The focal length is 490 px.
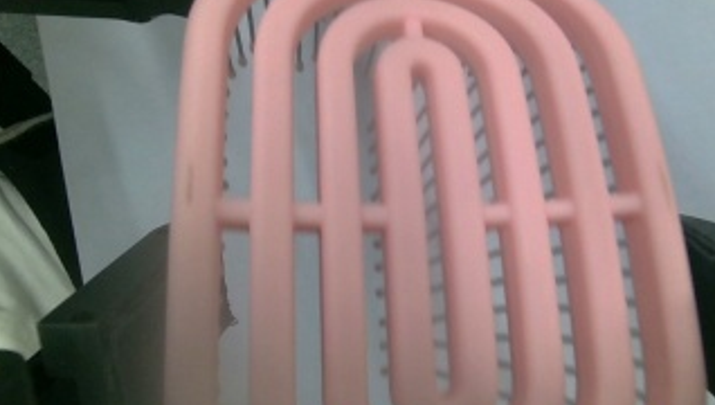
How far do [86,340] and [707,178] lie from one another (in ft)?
0.67

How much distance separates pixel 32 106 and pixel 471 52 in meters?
0.49

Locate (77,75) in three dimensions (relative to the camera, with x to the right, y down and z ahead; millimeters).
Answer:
(-124, -56, 224)

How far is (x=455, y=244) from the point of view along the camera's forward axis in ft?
0.23

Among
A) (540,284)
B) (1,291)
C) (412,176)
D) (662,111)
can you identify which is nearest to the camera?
(540,284)

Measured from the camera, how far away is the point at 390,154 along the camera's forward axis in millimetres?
84

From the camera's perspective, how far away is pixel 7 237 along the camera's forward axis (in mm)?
309

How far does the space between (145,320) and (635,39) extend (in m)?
0.21

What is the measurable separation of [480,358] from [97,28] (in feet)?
0.77

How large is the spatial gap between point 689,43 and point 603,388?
0.19 m

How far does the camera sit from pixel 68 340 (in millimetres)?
66

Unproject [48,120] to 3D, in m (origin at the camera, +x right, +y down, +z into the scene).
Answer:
(-0.240, -0.064, 0.396)

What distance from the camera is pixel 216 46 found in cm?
8.8

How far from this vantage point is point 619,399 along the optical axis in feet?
0.18

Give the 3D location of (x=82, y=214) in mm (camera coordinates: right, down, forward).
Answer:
(-114, 5, 210)

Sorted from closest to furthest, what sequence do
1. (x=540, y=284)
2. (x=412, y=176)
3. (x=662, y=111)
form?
(x=540, y=284) → (x=412, y=176) → (x=662, y=111)

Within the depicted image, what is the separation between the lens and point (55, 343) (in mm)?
67

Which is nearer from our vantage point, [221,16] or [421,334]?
[421,334]

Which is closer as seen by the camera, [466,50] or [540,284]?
[540,284]

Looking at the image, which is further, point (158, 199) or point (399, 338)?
point (158, 199)

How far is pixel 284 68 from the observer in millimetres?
86

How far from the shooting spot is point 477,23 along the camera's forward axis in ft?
0.30
